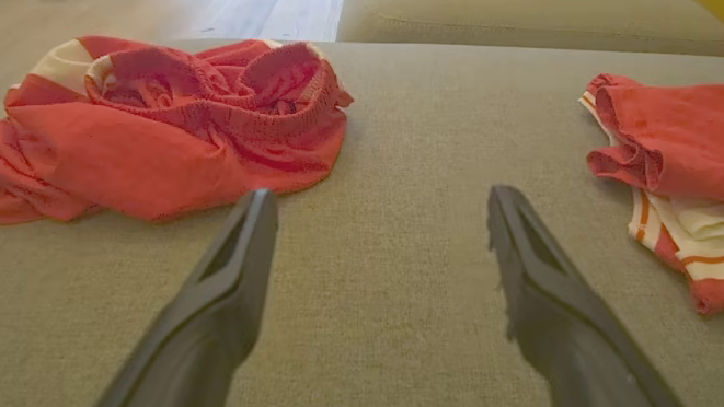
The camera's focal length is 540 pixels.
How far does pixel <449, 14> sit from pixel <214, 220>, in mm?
519 millimetres
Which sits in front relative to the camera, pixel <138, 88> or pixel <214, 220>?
Pixel <214, 220>
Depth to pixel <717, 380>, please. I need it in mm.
229 millimetres
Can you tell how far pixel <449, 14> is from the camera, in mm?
692 millimetres
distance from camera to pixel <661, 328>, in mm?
244 millimetres
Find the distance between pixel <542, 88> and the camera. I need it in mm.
418 millimetres
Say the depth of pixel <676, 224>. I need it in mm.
274 millimetres
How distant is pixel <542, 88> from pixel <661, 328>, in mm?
230 millimetres
